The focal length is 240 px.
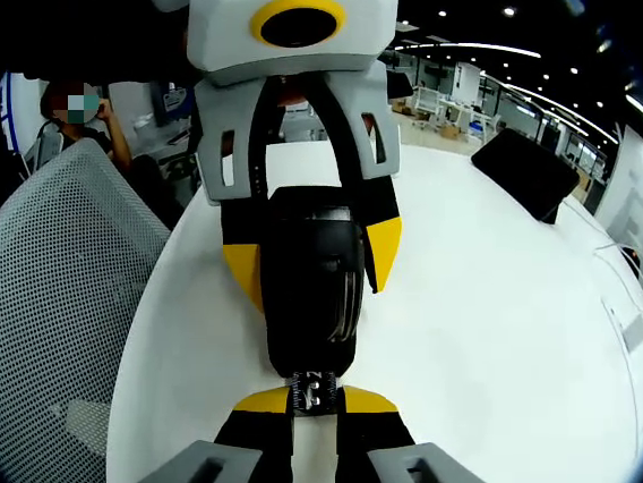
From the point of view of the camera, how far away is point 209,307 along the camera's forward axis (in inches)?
6.25

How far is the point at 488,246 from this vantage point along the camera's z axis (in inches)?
8.68

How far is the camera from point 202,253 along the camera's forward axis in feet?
0.67

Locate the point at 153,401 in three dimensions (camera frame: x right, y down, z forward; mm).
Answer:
(-107, 97, 98)

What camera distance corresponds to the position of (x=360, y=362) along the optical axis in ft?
0.43

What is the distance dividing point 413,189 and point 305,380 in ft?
0.90

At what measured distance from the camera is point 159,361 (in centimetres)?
12.1

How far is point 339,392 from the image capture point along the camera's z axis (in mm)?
95

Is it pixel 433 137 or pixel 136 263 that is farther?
pixel 433 137

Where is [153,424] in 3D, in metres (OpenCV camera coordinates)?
(-0.103, 0.107, 0.086)

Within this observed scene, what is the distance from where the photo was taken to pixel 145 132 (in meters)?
0.85

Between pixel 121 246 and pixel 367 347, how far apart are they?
9.73 inches

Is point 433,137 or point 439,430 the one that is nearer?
point 439,430

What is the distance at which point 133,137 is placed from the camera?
78.1 cm

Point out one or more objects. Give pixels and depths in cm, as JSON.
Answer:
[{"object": "case", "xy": [310, 284], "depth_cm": 9.2}]

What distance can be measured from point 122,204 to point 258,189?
190 millimetres

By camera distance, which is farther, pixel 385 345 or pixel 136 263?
pixel 136 263

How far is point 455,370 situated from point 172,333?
0.20m
